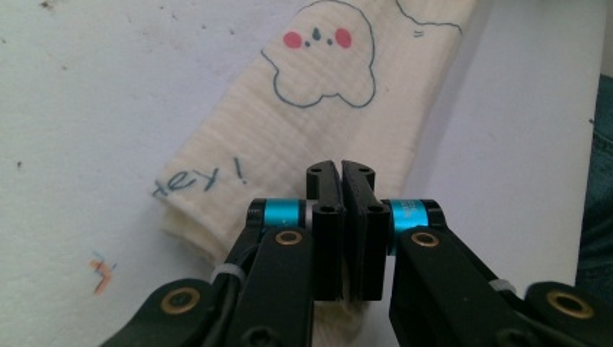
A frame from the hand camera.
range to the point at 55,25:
0.146 meters
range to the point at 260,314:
0.050 meters
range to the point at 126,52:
0.144 meters
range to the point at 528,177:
0.140 meters
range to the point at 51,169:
0.115 meters
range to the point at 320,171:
0.097 meters
